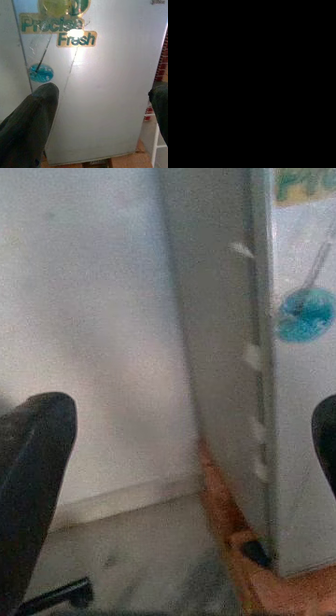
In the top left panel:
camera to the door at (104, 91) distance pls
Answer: Roughly 51.7 cm from the viewpoint.
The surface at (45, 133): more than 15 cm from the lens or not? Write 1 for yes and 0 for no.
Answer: 0
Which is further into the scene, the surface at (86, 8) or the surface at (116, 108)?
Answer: The surface at (116, 108) is farther.
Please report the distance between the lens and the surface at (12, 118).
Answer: That's 6.6 cm.
